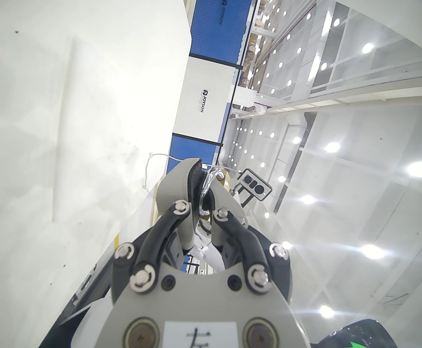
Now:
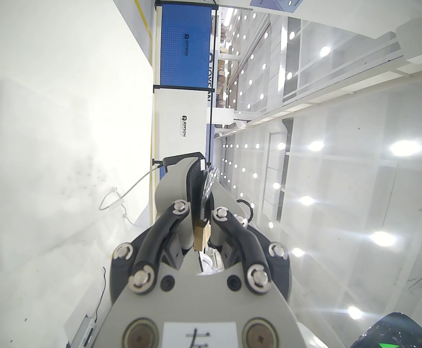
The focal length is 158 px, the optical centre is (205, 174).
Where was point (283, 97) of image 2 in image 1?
[312, 88]
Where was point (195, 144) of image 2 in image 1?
[211, 122]
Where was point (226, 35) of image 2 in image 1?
[265, 7]
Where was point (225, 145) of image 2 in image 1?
[239, 128]
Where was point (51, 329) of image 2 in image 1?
[77, 278]
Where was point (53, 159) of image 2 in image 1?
[102, 127]
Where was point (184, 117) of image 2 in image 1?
[205, 91]
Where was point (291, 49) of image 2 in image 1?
[332, 37]
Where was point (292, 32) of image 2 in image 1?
[338, 19]
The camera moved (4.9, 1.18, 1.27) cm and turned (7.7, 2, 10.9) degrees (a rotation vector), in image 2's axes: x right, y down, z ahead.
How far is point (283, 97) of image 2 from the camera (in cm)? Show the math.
Match in image 1: (312, 88)
Lens distortion: too large to triangulate
Depth by eye ≈ 753.4 cm
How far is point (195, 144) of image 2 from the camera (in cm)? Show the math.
Match in image 1: (211, 122)
Lens distortion: small
With the camera's turn undone = (211, 122) rotated by (-7.7, -2, -10.9) degrees = (198, 145)
Parallax in x = 198 − 195 = 3 px, too small to triangulate
Depth by eye ≈ 308.3 cm
